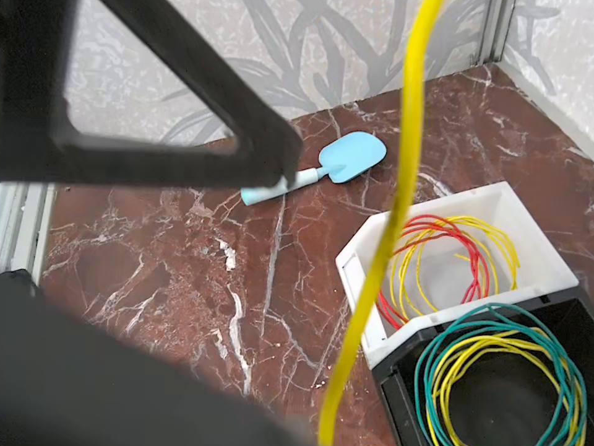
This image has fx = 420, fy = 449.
[request] Camera-to-point [137, 183] range?
[reply] 4.5 inches
[request] depth check: point [455, 137] vs point [314, 343], which is farther
[reply] point [455, 137]
[request] Distance of point [300, 264] from the lens?
[reply] 19.2 inches
